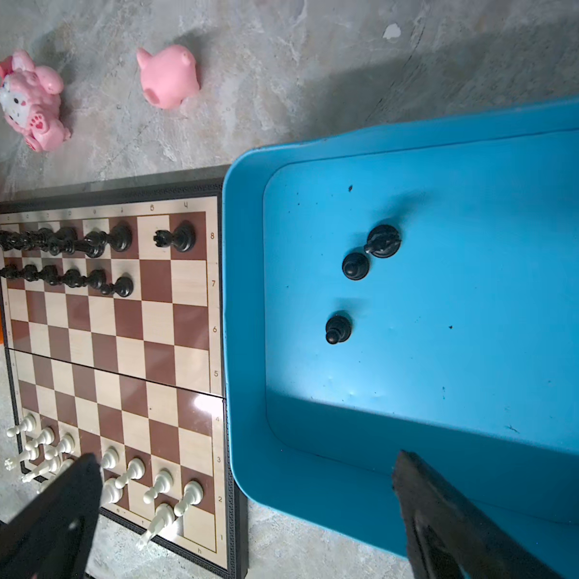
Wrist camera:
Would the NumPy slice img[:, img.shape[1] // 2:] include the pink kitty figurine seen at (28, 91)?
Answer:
no
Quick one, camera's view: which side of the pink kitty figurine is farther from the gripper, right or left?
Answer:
left
